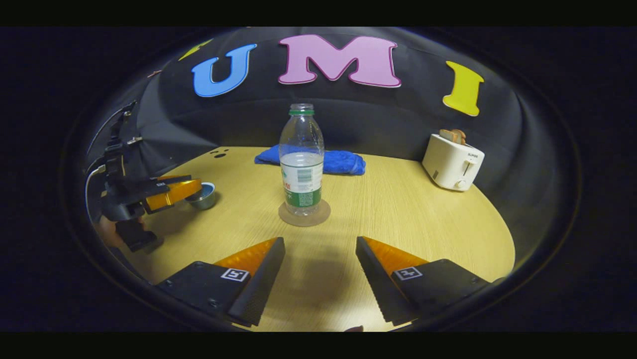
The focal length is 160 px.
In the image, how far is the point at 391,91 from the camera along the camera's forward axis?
419 mm

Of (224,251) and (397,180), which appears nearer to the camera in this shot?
(224,251)

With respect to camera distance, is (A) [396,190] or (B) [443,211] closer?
(B) [443,211]

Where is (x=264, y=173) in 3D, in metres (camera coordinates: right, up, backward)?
(-0.161, 0.034, -0.446)

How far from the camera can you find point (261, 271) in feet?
0.272

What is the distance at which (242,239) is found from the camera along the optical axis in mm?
226

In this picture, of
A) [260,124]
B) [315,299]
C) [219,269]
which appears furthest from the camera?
[260,124]

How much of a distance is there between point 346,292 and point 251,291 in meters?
0.149

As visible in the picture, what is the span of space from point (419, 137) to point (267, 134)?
2.009ft

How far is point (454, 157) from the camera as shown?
32.4cm

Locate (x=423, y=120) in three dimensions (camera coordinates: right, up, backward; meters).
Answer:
(0.393, 0.270, -0.462)

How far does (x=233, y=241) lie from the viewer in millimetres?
220

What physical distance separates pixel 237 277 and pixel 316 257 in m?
0.160

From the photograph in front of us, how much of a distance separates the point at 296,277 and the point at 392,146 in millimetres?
595

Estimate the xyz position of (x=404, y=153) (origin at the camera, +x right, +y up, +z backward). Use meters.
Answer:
(0.351, 0.141, -0.580)

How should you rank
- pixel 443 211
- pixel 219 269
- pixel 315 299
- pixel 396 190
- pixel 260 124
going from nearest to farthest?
pixel 219 269, pixel 315 299, pixel 443 211, pixel 396 190, pixel 260 124

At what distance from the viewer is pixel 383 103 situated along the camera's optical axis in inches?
18.05

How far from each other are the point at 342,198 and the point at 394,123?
400 millimetres

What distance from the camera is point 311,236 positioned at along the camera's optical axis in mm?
247

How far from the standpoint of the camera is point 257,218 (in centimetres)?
27.9

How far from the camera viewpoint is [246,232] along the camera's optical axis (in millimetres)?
243

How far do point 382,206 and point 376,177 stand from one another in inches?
5.81

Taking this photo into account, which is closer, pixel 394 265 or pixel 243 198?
pixel 394 265
